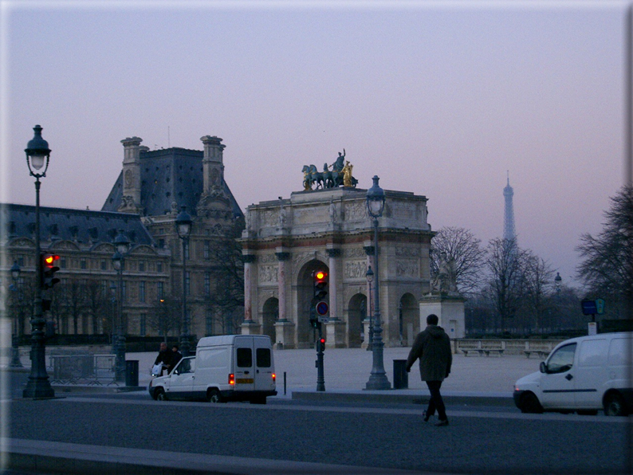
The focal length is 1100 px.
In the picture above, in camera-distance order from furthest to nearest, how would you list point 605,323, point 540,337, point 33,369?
1. point 540,337
2. point 605,323
3. point 33,369

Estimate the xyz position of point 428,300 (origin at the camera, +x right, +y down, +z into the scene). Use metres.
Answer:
(6.26, 3.54, 61.16)

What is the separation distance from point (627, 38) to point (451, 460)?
23.7 ft

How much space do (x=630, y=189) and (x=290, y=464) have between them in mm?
5509

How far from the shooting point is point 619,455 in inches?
542

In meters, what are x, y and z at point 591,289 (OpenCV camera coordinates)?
(18.58, 3.52, 73.88)

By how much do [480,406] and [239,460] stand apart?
41.2ft

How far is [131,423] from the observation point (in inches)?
810

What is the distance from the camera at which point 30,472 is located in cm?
1530

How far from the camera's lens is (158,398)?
3077 cm

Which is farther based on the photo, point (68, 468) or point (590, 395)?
point (590, 395)

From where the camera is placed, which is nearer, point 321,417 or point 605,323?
point 321,417

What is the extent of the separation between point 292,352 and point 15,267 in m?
25.9

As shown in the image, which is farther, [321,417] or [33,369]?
[33,369]

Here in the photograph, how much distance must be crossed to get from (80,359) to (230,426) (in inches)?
927

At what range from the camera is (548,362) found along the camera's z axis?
71.8ft

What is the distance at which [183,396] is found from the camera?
29688mm

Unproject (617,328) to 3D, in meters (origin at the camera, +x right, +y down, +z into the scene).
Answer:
(14.93, 4.53, 54.31)

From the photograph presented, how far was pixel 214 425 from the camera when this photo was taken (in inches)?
786

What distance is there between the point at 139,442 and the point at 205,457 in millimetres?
2550

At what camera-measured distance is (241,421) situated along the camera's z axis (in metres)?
20.6

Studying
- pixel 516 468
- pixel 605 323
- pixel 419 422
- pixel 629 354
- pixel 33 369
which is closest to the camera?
pixel 629 354

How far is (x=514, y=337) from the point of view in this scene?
7488cm
